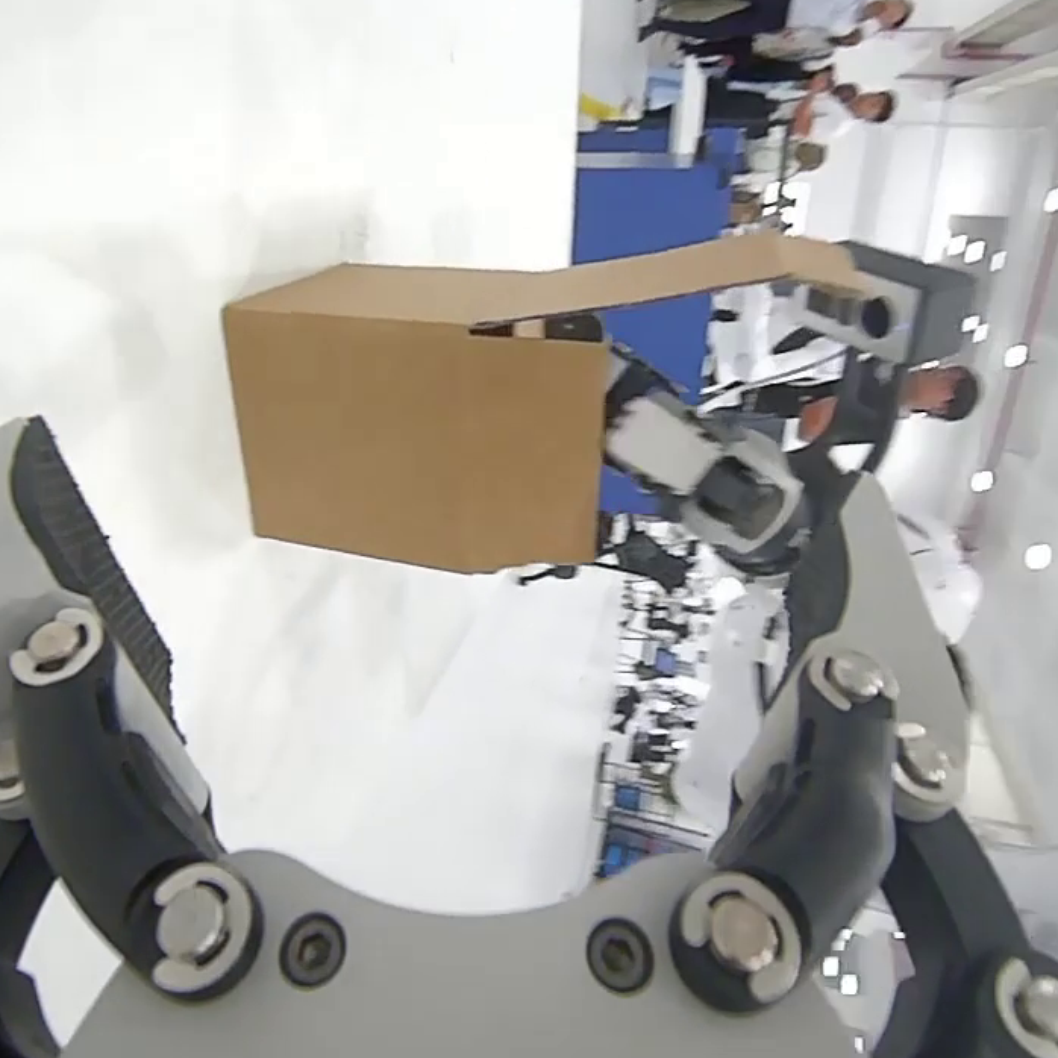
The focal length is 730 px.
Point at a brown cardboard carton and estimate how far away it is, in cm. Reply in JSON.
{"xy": [394, 431], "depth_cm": 21.7}
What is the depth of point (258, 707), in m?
0.266
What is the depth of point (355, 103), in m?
0.279
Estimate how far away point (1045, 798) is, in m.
5.399
